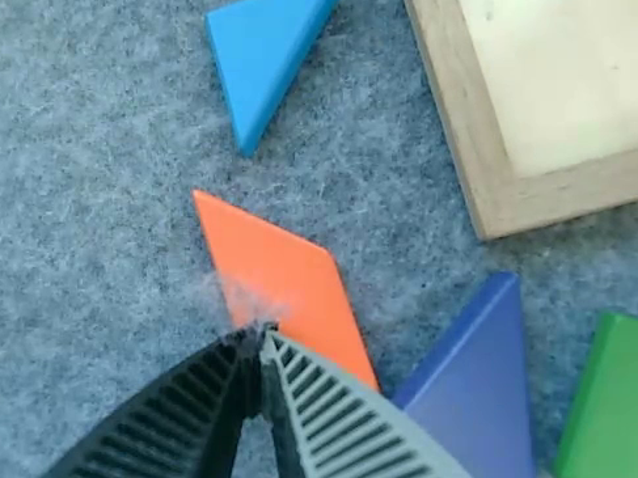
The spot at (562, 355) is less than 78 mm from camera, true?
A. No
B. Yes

A.

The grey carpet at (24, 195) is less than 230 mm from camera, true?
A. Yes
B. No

A.

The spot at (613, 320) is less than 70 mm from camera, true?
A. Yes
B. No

B.

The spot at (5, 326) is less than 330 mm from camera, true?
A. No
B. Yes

B.

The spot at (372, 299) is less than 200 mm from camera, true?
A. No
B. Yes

B.

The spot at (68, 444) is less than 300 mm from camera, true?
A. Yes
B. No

A.

